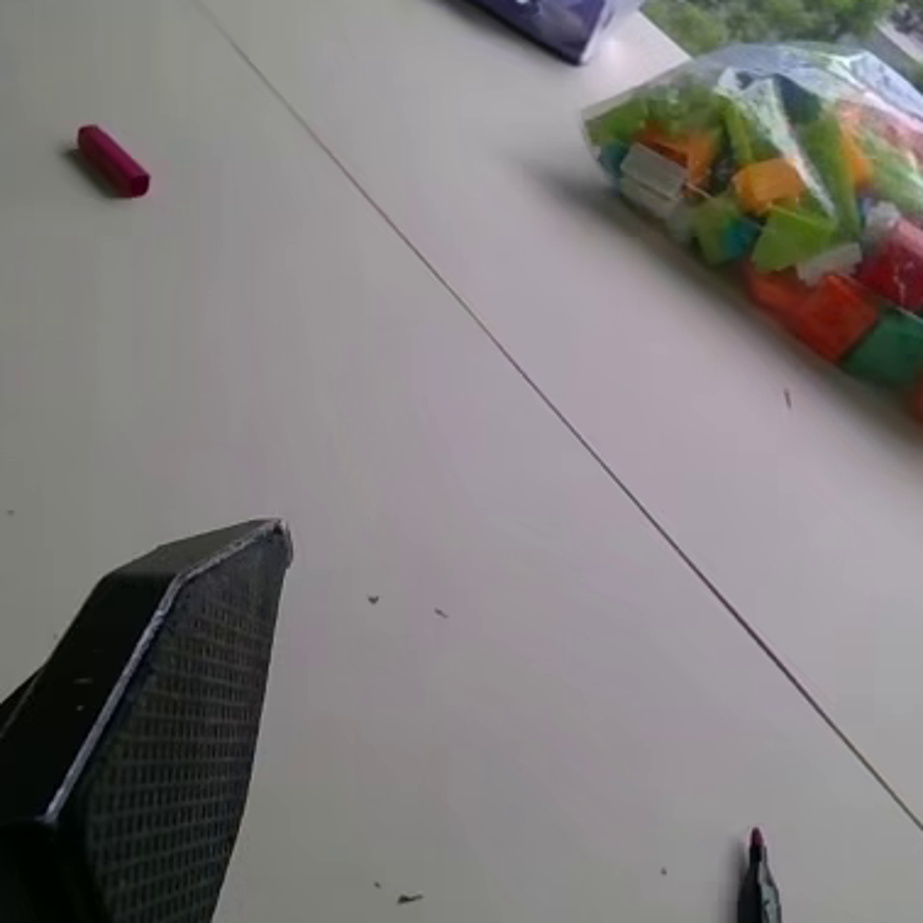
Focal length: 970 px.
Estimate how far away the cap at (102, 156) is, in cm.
33.0
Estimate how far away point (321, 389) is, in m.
0.297
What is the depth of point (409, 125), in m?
0.436
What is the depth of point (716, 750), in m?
0.265
